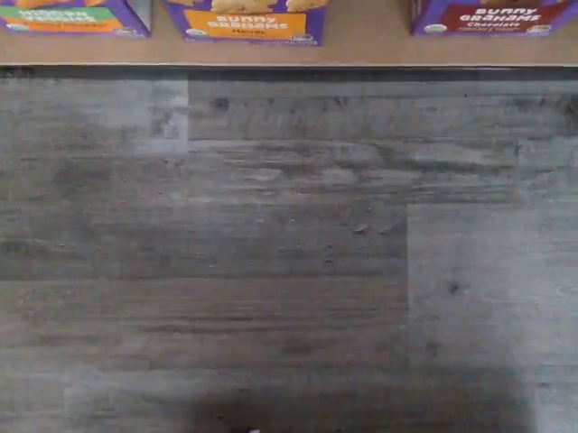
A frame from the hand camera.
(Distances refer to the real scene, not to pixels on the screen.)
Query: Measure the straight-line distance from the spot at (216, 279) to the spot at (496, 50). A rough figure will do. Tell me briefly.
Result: Best guess: 382 millimeters.
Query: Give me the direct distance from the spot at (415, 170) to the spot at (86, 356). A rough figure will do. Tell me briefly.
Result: 427 millimeters or so.
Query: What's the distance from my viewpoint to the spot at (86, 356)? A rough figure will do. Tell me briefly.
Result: The spot at (86, 356) sits about 613 millimeters away.
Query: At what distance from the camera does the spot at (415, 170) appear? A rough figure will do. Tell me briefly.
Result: It's about 620 millimeters away.
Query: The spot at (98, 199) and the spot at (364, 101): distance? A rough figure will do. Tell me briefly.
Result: The distance is about 321 millimeters.
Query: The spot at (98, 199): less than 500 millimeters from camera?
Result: No
